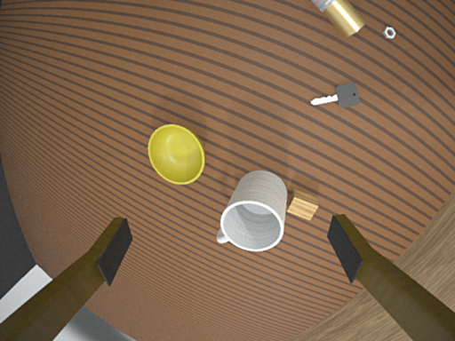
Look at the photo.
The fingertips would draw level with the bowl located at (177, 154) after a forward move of 9.3 inches.
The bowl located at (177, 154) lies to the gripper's left.
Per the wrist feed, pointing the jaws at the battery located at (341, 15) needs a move up.
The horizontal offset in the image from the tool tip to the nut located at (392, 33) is 7.7 inches right.
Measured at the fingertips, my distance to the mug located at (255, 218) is 9.3 inches.
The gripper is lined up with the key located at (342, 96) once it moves 5.4 inches right and 1.9 inches up.
